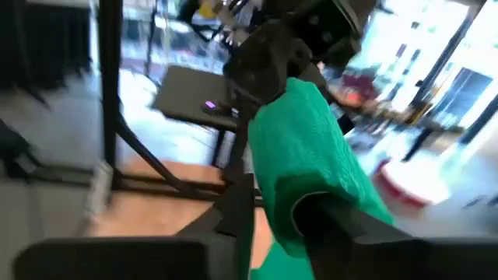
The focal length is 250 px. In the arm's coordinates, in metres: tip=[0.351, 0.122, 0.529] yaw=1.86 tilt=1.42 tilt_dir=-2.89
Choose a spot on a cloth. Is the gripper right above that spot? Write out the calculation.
Cloth: at (305, 160)
Going straight down, the gripper lands at: (278, 183)
Offset right in the picture ≈ 0.001 m
Offset up in the picture ≈ -0.015 m, ignoring height (the point only appears above the landing spot because of the viewpoint)
Picture right, in the arm's axes = (cos(yaw), sin(yaw)) = (cos(1.86), sin(1.86)) = (-0.285, 0.958)
Picture up, in the arm's axes = (-sin(yaw), cos(yaw)) = (-0.958, -0.285)
Move = offset right × picture right + offset up × picture up = 0.001 × (-0.285, 0.958) + (-0.015) × (-0.958, -0.285) = (0.014, 0.005) m
Goal = tip + move = (0.351, 0.122) + (0.014, 0.005) = (0.365, 0.127) m
Length of the move = √(0.014² + 0.005²) = 0.015 m
Lined up (within 0.02 m)? 0.015 < 0.02, so yes
